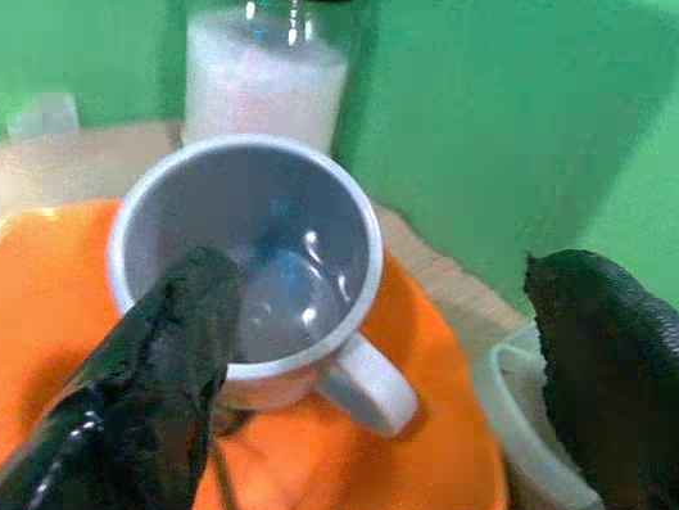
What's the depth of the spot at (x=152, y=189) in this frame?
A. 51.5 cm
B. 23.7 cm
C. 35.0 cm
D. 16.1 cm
D
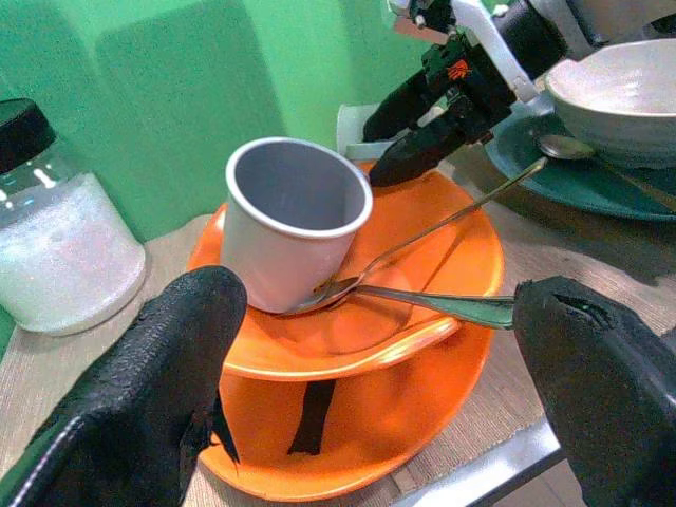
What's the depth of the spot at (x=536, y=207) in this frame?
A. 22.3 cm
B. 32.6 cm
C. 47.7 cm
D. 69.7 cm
B
